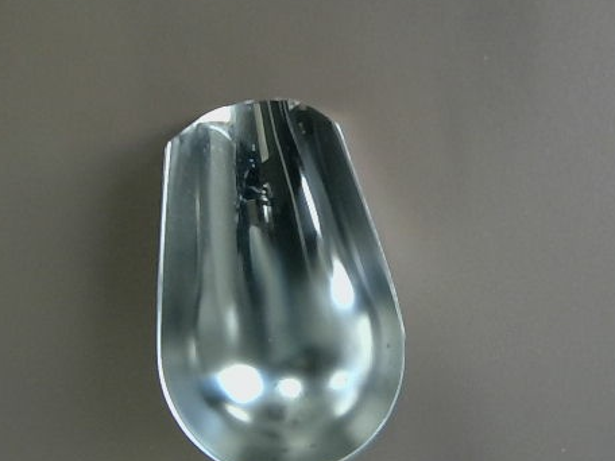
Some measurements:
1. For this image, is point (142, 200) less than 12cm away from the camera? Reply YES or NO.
NO
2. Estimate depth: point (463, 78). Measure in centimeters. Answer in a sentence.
I'd estimate 23.8cm.
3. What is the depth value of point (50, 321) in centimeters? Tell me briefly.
Roughly 28.6cm from the viewpoint.
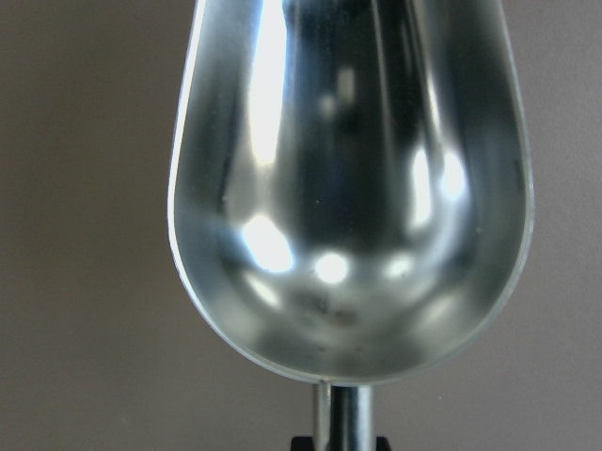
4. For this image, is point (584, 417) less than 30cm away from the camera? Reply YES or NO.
YES
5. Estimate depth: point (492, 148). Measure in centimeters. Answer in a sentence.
I'd estimate 17.0cm.
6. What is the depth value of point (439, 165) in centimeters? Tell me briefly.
Roughly 16.7cm from the viewpoint.
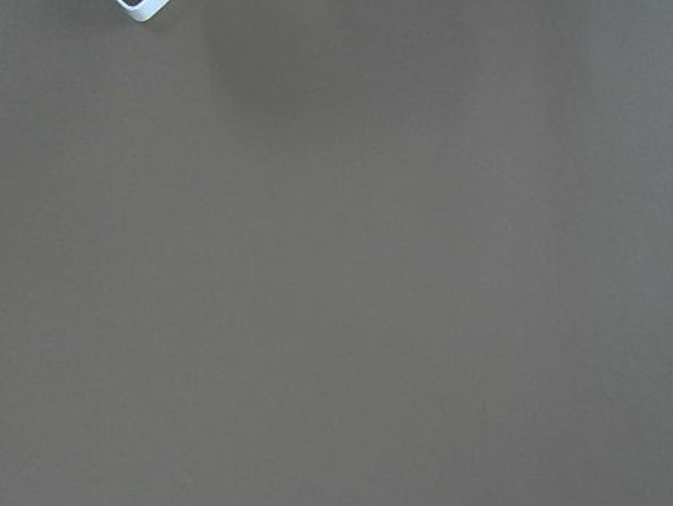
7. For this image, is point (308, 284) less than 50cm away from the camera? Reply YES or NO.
YES
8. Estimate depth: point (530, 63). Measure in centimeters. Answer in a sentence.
I'd estimate 33.6cm.
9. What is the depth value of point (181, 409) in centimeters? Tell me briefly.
Roughly 32.9cm from the viewpoint.
